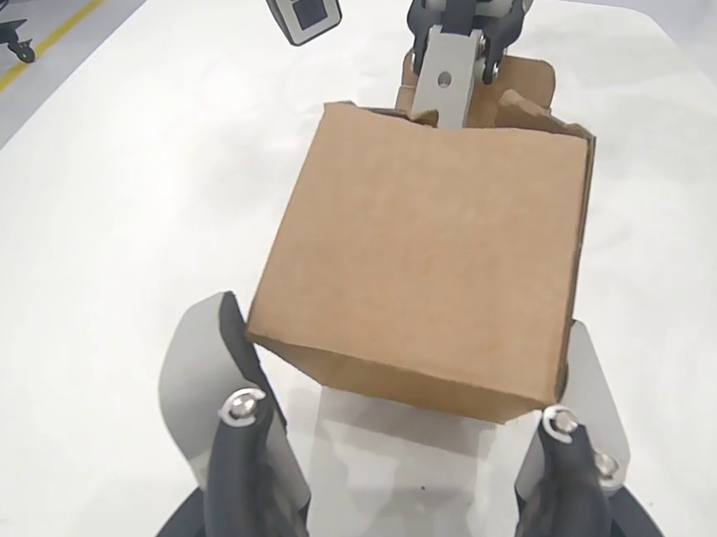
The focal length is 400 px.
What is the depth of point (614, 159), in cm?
27.9
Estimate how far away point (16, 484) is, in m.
0.144
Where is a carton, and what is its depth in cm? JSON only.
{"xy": [420, 251], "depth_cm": 10.6}
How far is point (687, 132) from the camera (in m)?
0.305
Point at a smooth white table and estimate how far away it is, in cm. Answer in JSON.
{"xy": [72, 251], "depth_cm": 21.2}
